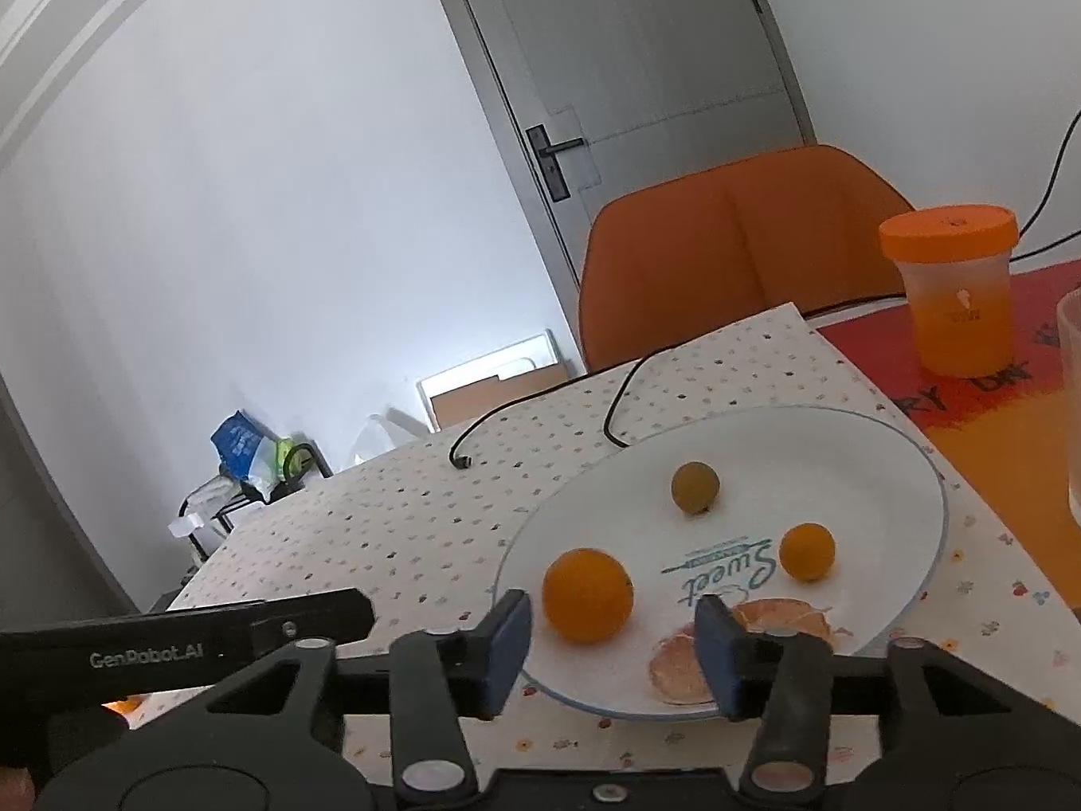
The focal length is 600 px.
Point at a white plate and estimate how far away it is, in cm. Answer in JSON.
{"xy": [872, 479], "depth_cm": 26.4}
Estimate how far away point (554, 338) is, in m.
1.790
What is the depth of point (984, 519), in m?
0.237
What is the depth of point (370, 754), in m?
0.248
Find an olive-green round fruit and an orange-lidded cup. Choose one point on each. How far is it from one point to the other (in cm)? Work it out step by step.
Olive-green round fruit: at (695, 487), depth ≈ 31.7 cm
Orange-lidded cup: at (956, 295), depth ≈ 32.9 cm
Gap in the image plane ≈ 21.6 cm
Depth gap = 32.9 − 31.7 = 1.2 cm
Total distance = √(gap in the image plane² + depth gap²) = √(21.6² + 1.2²) = 21.6 cm
